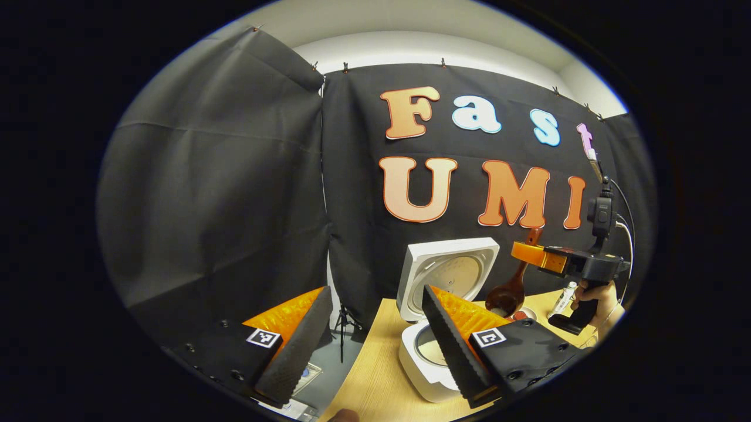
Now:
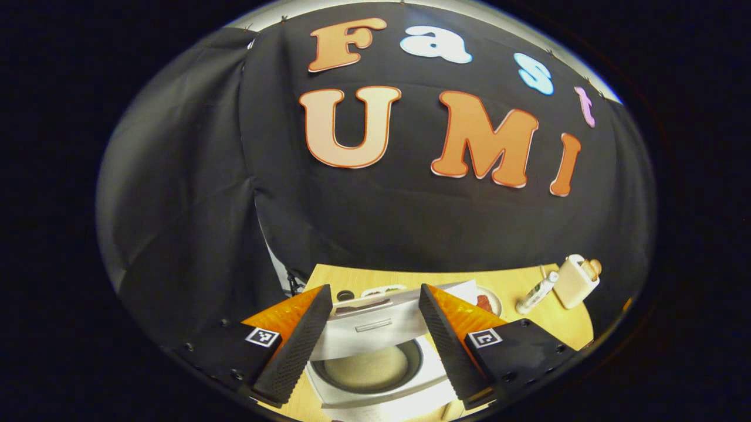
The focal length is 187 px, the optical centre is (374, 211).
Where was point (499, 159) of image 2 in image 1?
[524, 209]
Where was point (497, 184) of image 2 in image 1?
[523, 228]
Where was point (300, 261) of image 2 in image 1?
[357, 299]
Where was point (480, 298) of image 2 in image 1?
[518, 312]
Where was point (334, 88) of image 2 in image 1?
[408, 156]
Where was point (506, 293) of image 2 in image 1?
[537, 307]
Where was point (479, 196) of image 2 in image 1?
[511, 238]
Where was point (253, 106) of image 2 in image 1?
[336, 162]
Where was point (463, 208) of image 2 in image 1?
[500, 248]
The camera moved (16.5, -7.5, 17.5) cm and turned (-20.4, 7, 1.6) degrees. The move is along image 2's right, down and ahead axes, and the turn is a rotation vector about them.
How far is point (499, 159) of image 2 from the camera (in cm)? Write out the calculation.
In image 1: (524, 209)
Lens distortion: too large to triangulate
Depth ≈ 45.1 cm
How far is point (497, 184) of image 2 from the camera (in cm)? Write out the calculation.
In image 1: (523, 228)
Lens distortion: too large to triangulate
Depth ≈ 48.9 cm
